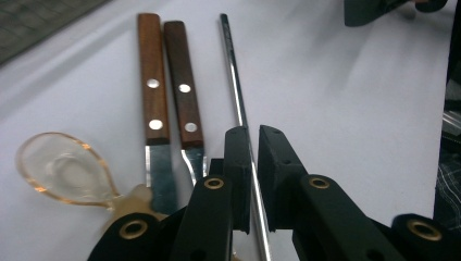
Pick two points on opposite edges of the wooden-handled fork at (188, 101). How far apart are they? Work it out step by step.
True span ≈ 1.3 cm
Edges: (175, 103), (197, 100)
Span in pixels = sqrt((197 - 175)^2 + (103 - 100)^2) = 22 px
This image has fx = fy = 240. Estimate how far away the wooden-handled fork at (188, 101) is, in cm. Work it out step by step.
Depth = focal length * true span / span in pixels = 240 * 1.3 / 22 = 14.2 cm
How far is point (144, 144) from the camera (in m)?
0.135
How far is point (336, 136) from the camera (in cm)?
16.0
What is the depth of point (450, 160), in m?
0.248
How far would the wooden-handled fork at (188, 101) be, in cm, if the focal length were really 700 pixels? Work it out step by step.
Depth = focal length * true span / span in pixels = 700 * 1.3 / 22 = 41.4 cm
